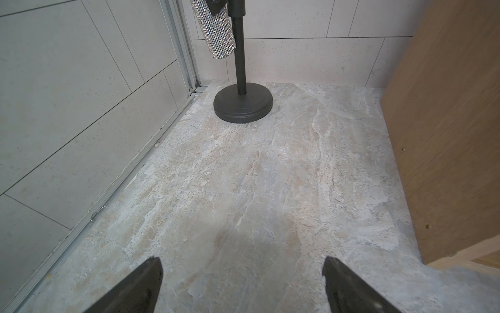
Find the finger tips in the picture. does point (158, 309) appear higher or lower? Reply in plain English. Point (158, 309) is lower in the picture.
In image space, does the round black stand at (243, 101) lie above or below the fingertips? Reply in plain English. The round black stand at (243, 101) appears above the fingertips in the image.
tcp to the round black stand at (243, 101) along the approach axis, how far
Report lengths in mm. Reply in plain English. The round black stand at (243, 101): 265 mm.
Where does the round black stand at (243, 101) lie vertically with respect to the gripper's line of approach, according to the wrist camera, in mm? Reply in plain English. Target offset 39 mm up.
